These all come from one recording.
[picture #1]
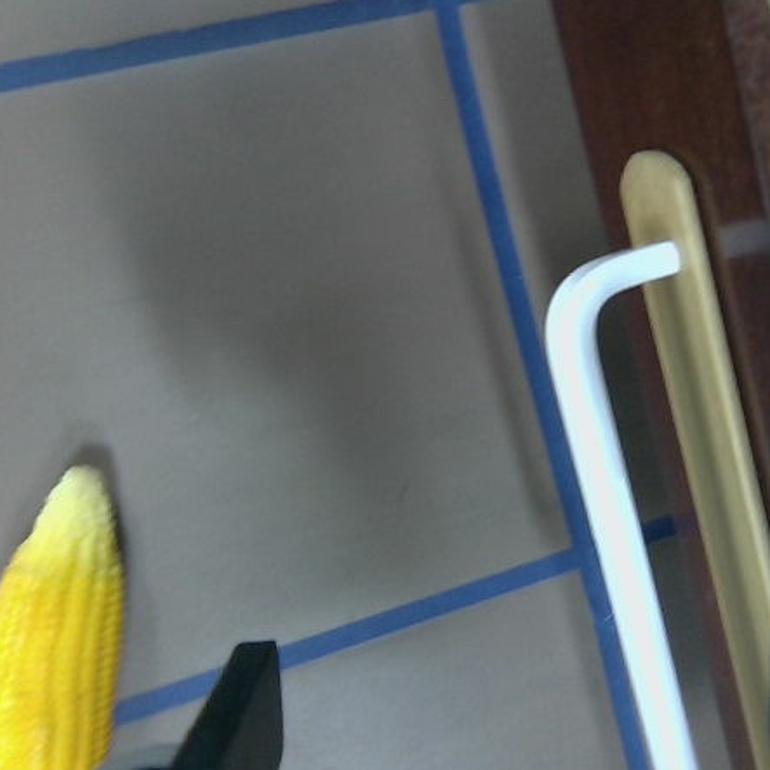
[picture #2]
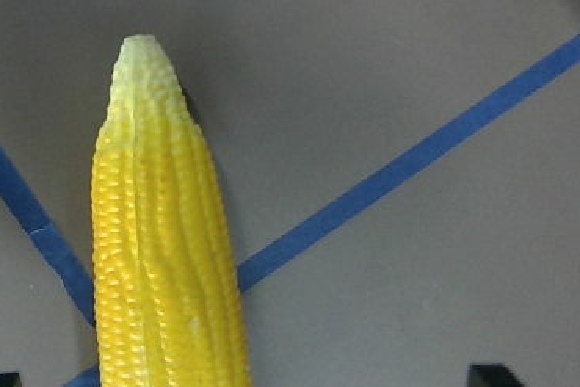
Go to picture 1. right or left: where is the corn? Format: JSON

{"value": "left"}

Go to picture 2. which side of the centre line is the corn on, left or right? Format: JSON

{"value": "left"}

